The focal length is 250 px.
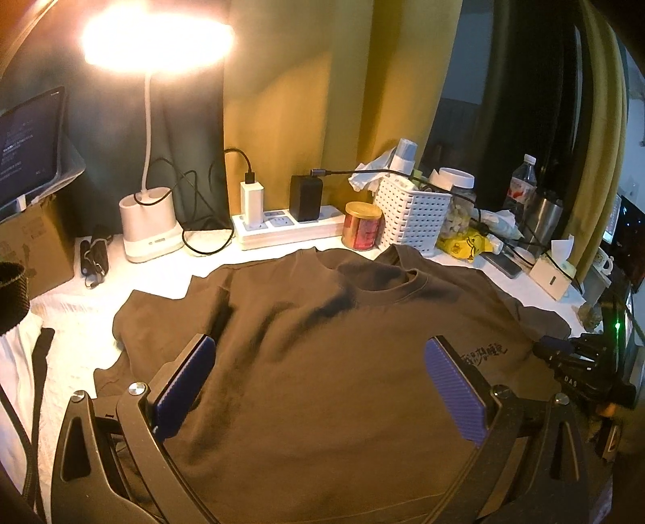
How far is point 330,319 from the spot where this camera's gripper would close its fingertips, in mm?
129

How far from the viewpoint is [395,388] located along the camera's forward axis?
199 mm

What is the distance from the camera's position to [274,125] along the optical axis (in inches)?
12.10

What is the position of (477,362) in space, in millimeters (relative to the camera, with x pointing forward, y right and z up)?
(221, 174, -107)

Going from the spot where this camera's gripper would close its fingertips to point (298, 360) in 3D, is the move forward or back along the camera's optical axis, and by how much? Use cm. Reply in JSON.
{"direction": "forward", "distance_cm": 8.4}

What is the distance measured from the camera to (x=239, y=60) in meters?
0.229

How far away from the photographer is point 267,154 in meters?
0.336

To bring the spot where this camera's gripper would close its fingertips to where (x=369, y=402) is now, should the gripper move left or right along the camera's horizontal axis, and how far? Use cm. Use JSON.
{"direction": "right", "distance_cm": 4.1}

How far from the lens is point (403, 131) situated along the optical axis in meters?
0.328

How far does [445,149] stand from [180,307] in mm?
817

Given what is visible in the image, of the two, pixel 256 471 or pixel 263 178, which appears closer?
pixel 256 471

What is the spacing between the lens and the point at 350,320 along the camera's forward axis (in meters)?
0.261

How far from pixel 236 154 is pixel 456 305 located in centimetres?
37.0

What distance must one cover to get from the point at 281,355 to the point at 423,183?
0.302 metres

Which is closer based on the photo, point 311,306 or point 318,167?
point 311,306

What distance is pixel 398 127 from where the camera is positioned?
32.7 centimetres

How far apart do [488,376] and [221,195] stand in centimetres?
44.3

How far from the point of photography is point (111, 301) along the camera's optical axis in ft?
0.722

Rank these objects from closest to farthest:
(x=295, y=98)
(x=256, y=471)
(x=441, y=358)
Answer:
(x=441, y=358) < (x=256, y=471) < (x=295, y=98)

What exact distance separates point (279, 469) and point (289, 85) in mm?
411

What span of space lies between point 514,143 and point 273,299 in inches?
40.33

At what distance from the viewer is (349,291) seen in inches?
10.95

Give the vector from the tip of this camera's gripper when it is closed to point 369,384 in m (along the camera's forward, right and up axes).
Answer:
(0.071, 0.044, -0.070)

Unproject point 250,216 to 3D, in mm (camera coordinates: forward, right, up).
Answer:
(347, -103, 74)

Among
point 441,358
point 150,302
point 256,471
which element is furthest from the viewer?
point 150,302

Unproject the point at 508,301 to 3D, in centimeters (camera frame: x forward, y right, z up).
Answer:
(28.3, 27.1, -5.0)
